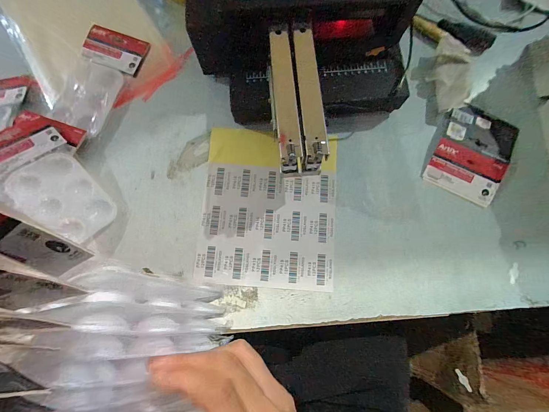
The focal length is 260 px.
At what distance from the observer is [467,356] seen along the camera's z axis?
0.43 meters

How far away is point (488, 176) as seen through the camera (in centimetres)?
38.5

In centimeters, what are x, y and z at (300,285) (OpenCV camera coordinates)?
(3.6, 11.3, 36.8)

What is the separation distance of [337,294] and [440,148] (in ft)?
0.89

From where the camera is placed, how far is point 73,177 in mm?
370

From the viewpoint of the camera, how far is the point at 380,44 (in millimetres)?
381

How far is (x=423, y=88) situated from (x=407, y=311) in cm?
35.1

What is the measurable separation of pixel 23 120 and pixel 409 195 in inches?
22.98

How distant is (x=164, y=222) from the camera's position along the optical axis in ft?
1.26

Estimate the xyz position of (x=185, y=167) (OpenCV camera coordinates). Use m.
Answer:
(-0.138, -0.059, 0.403)

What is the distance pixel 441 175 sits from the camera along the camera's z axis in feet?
1.29

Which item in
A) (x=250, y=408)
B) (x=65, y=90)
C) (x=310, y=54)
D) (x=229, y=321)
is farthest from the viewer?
(x=65, y=90)

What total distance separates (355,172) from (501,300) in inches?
10.54

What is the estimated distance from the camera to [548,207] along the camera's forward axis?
40.8cm

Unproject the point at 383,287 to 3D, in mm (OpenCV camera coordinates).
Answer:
(156, 117, 370)

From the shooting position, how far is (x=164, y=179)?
398mm

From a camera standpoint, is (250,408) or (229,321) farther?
(229,321)

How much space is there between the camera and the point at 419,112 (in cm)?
42.6

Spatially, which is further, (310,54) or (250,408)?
(310,54)

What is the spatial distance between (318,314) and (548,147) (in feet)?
1.49

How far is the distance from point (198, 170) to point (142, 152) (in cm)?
9.3

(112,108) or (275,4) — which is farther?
(112,108)

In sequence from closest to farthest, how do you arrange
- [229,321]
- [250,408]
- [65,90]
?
[250,408], [229,321], [65,90]
